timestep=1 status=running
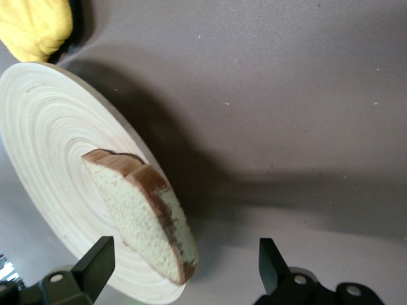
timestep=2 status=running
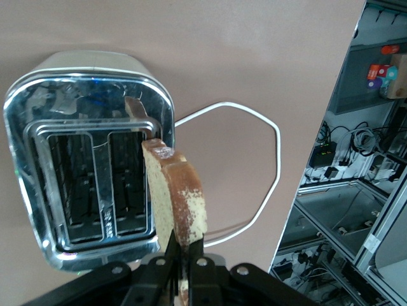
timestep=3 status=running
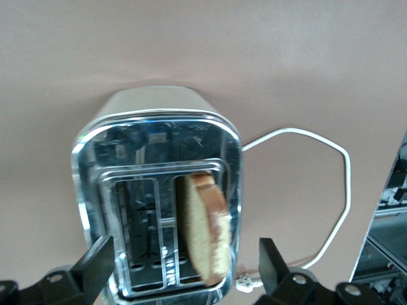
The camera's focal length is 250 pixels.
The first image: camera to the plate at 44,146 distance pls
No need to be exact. 31 centimetres
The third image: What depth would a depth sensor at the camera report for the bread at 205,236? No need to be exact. 21 centimetres
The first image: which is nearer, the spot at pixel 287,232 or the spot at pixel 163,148 the spot at pixel 287,232
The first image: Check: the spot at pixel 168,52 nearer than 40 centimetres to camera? yes
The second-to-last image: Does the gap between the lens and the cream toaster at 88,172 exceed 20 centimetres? yes
